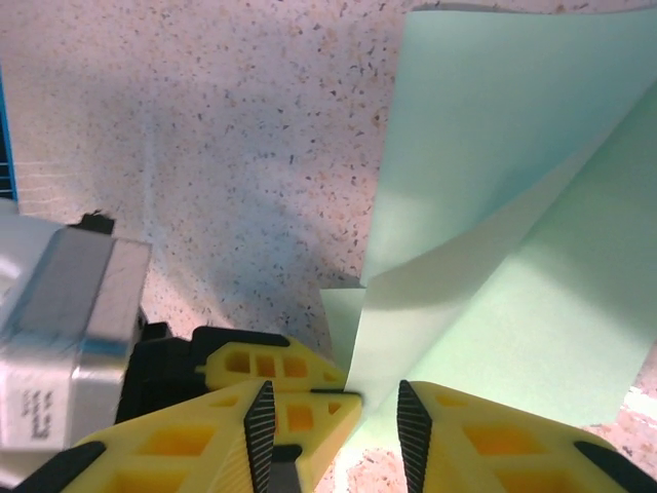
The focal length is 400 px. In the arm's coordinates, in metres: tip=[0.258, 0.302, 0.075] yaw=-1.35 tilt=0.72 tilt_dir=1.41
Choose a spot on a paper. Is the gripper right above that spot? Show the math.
Paper: at (507, 102)
Where the gripper would land: (444, 322)
Error right in the picture ≈ 0.014 m
Error up in the picture ≈ 0.071 m
Picture right, in the arm's axes = (cos(yaw), sin(yaw)) = (cos(-1.35), sin(-1.35)) = (0.219, -0.976)
Picture up, in the arm's axes = (-sin(yaw), cos(yaw)) = (0.976, 0.219)
Move = error right × picture right + error up × picture up = 0.014 × (0.219, -0.976) + 0.071 × (0.976, 0.219) = (0.072, 0.002) m
Target = tip + move = (0.258, 0.302) + (0.072, 0.002) = (0.330, 0.304) m
Distance to move = √(0.072² + 0.002²) = 0.072 m
Lined up (within 0.02 m)? 0.072 ≥ 0.02, so no
